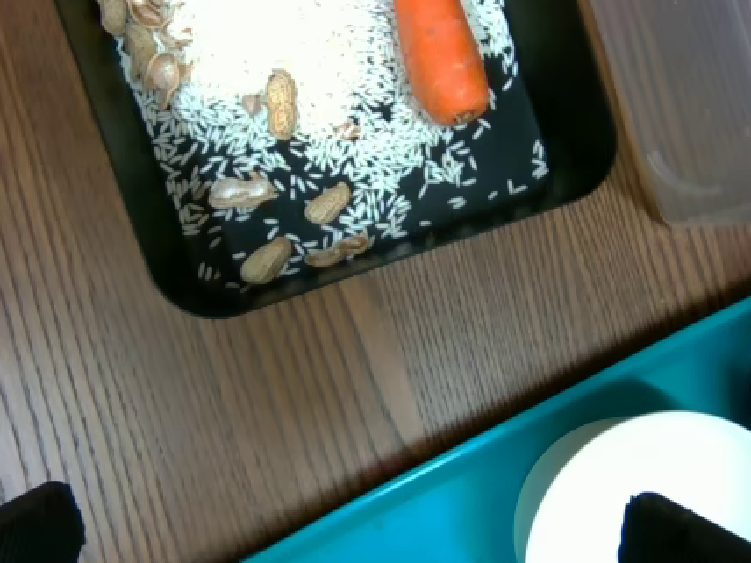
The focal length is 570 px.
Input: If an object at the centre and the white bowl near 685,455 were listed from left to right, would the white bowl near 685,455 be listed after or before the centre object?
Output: after
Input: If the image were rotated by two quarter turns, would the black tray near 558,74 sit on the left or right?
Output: left
